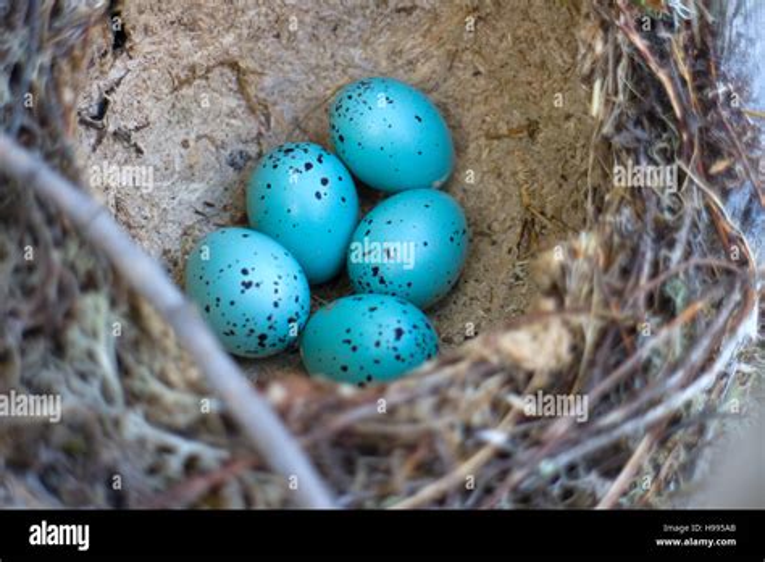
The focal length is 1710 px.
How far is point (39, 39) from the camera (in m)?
0.279
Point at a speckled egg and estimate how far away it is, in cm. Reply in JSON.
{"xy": [305, 205], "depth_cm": 30.3}
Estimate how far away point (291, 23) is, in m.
0.325
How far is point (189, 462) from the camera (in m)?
0.252
